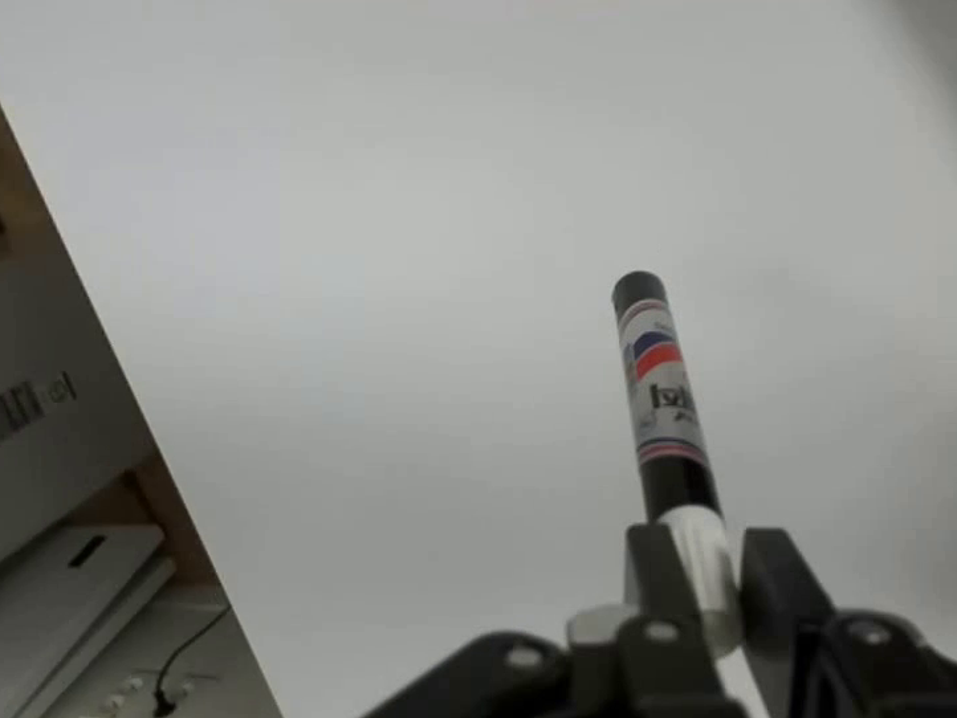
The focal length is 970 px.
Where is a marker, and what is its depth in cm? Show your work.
Pixel: (677, 488)
Edge pixels: (640, 472), (707, 457)
Span in pixels = √((707 - 640)² + (472 - 457)²) = 69 px
Real span ≈ 1.3 cm
Distance from the camera = focal length × real span / span in pixels = 970 × 1.3 / 69 = 18.3 cm
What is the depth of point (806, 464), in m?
0.457
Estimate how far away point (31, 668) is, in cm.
177.2
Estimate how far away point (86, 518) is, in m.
2.091
